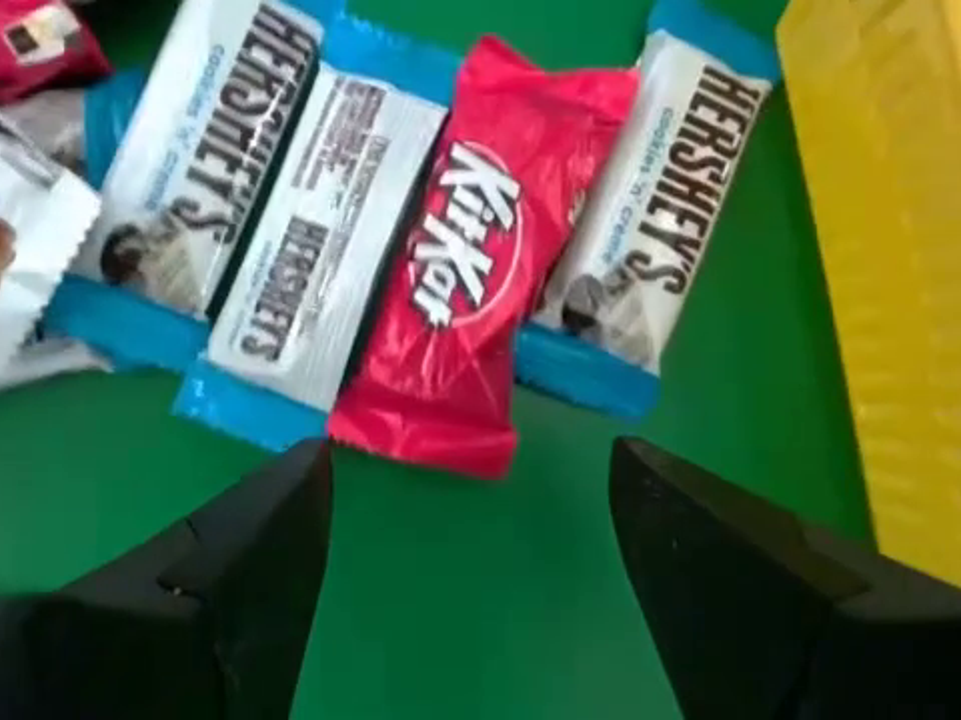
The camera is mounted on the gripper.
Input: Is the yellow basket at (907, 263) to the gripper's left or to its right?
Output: right
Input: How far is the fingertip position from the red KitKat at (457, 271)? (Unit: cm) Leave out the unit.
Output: 4.2
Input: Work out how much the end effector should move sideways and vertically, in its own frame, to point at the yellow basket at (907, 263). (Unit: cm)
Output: right by 7.6; up by 3.2
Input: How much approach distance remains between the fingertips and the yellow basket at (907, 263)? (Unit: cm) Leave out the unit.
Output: 1.6
